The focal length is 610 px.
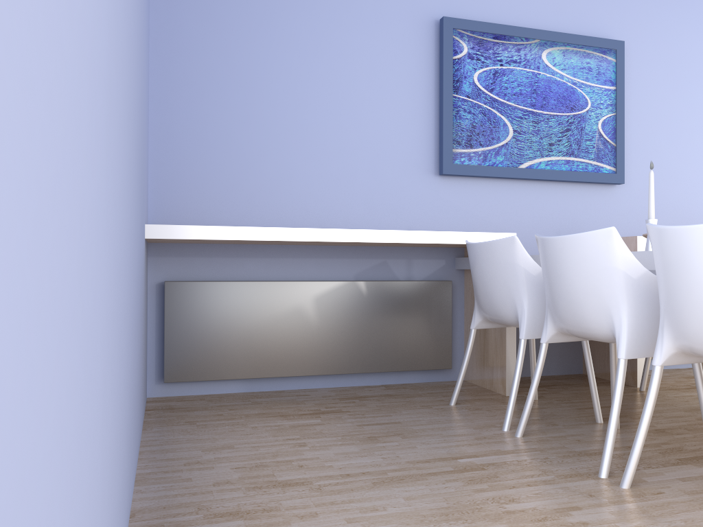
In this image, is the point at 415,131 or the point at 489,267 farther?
the point at 415,131

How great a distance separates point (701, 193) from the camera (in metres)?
4.10

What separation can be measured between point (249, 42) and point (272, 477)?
7.49 feet

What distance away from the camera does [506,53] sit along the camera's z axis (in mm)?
3592

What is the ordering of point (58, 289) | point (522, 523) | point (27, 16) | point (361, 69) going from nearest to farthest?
point (27, 16)
point (58, 289)
point (522, 523)
point (361, 69)

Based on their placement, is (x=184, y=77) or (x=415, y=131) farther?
(x=415, y=131)

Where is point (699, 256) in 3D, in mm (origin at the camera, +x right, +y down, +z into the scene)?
(908, -17, 1587)

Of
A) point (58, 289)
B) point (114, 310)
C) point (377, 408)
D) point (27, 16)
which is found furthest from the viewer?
point (377, 408)

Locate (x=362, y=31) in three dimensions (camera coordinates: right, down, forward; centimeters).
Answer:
(6, -130, 340)

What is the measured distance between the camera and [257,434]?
7.86 feet

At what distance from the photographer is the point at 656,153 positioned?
13.1 ft

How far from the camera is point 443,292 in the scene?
11.3 ft

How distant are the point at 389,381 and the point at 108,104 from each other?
8.94ft

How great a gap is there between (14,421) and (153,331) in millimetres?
2830

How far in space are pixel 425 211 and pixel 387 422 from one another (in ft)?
4.49

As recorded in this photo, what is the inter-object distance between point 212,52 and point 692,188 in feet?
10.5

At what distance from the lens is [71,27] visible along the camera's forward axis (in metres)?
0.57

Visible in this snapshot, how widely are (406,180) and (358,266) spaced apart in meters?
0.57

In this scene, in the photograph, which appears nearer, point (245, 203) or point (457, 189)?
point (245, 203)

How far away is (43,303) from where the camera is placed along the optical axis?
1.47ft

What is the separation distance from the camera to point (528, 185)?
146 inches

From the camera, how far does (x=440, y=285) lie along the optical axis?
3.44 metres

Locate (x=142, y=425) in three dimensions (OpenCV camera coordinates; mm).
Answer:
(-848, 659, 2470)
